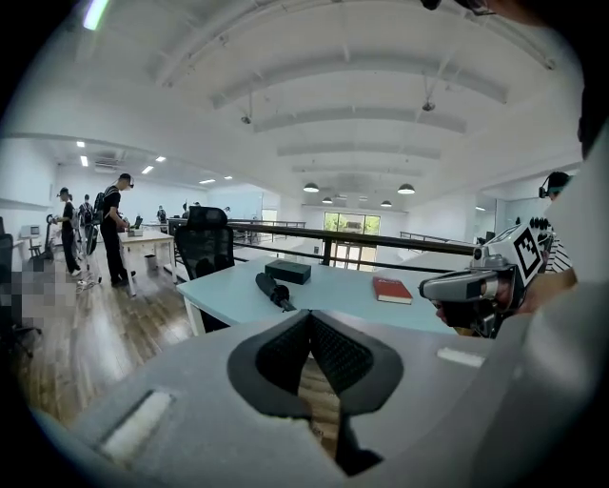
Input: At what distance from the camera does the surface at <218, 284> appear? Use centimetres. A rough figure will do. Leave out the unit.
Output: 64
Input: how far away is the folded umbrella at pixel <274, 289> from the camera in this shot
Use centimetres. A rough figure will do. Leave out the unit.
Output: 54
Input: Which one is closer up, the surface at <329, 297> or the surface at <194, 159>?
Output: surface at <329, 297>
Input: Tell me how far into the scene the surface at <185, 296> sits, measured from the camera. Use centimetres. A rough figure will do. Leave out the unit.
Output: 53
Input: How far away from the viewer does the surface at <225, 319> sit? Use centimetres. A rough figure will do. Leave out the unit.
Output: 44
